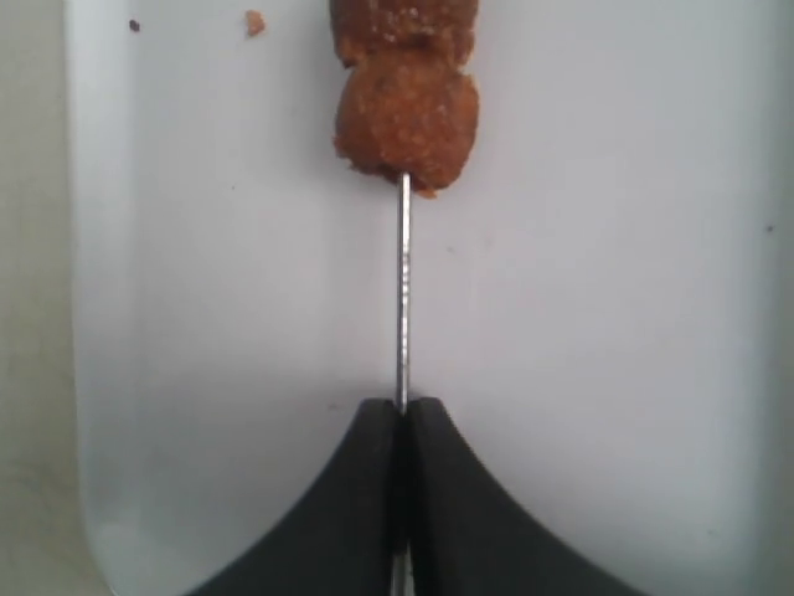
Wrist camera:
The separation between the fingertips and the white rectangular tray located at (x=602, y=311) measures 4.6 centimetres.
